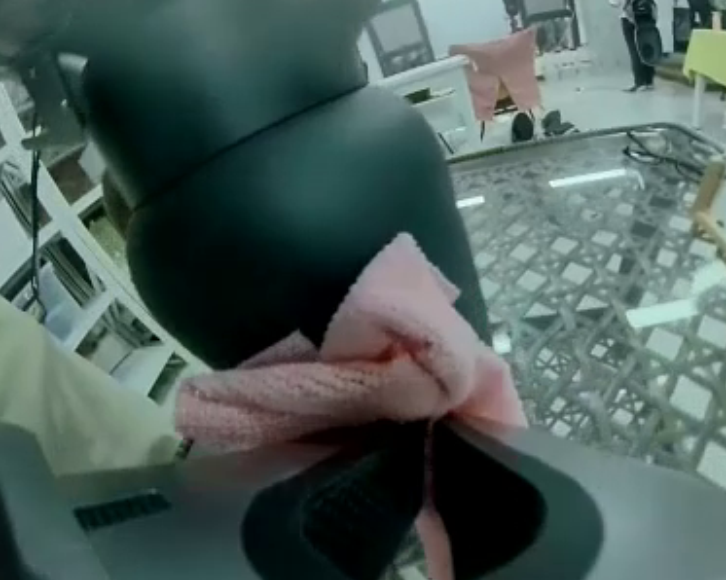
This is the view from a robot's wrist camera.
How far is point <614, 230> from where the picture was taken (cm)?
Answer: Around 21.4 cm.
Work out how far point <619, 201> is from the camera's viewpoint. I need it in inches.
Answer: It's about 9.2 in away.
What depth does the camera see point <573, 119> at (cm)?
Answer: 194.6 cm, roughly.
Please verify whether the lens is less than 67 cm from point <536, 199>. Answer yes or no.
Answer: yes
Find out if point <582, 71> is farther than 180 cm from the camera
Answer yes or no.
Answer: yes
